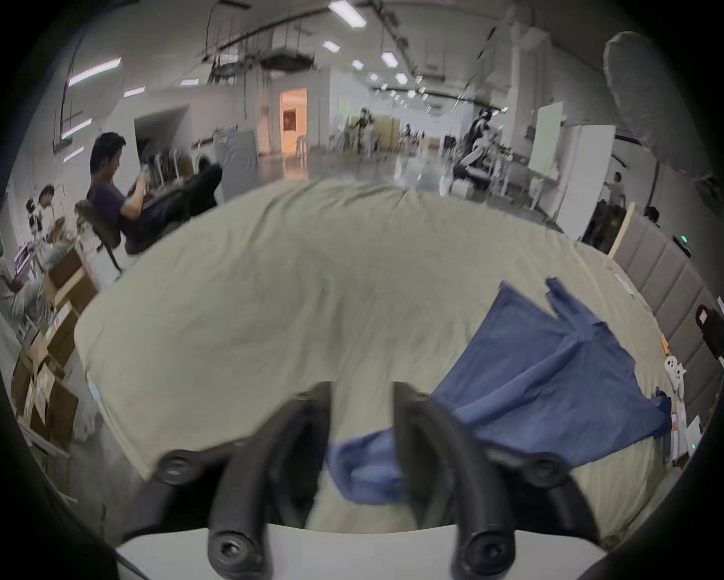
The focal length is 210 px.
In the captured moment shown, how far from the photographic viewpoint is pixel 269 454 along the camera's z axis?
5.1cm

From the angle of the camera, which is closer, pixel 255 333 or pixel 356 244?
pixel 255 333

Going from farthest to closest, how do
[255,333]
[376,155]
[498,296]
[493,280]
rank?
[376,155], [493,280], [498,296], [255,333]

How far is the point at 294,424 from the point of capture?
7.0 cm

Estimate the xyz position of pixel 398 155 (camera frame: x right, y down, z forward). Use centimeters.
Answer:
(106.5, -404.9, 555.1)

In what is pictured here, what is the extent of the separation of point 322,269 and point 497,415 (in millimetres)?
363

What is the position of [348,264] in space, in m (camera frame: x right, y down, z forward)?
(-0.027, -0.052, 0.415)

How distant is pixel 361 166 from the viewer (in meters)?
3.968

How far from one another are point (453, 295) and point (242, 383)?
1.157ft

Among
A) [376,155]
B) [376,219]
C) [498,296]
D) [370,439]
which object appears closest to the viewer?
[370,439]

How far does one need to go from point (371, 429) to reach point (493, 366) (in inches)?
7.18

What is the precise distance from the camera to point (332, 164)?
4.101 m

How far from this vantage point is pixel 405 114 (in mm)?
5144

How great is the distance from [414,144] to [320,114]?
3094 millimetres

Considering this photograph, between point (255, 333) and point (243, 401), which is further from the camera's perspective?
point (255, 333)

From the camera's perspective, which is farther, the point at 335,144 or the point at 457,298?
the point at 335,144

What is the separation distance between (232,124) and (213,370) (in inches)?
316.31

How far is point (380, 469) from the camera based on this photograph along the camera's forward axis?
0.502 feet

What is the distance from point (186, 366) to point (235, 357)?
0.082 meters

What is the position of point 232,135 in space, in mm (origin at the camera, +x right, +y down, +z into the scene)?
(-1340, -1608, 1574)

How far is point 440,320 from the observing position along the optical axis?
12.38 inches

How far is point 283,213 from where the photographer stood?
1.983ft

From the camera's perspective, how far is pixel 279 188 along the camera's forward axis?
842mm
